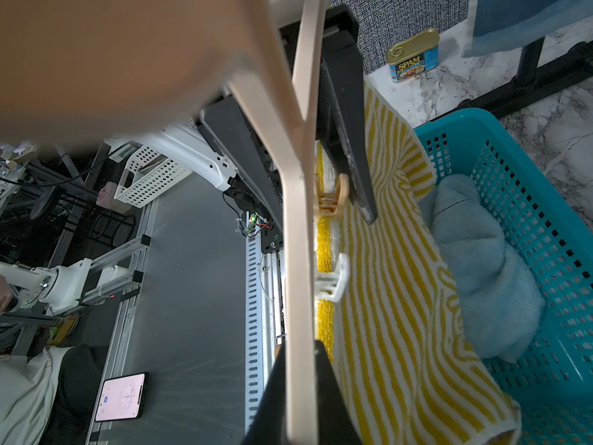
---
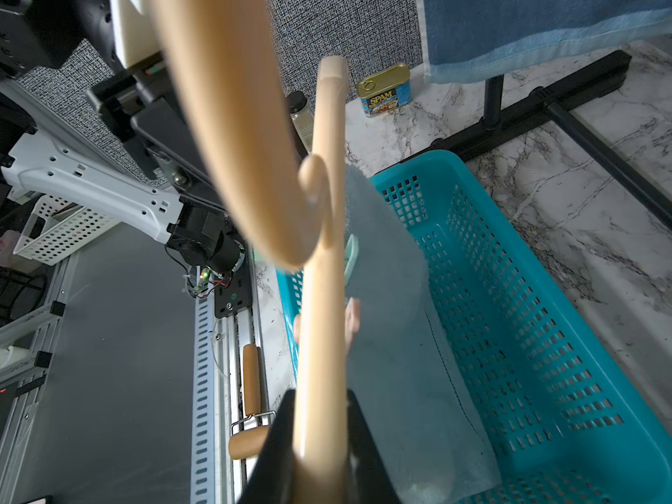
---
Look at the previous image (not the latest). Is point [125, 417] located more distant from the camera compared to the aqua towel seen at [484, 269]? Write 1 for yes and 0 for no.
1

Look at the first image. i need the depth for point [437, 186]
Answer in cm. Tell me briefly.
It's 37.8 centimeters away.

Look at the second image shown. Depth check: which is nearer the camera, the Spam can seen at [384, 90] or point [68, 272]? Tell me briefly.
It looks like the Spam can seen at [384, 90] is nearer.

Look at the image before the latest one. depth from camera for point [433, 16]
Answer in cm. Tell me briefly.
Roughly 56.5 centimeters from the viewpoint.

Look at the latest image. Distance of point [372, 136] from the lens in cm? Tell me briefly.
I'd estimate 59.3 centimeters.

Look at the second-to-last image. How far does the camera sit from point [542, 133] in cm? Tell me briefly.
Looks like 36.8 centimeters.

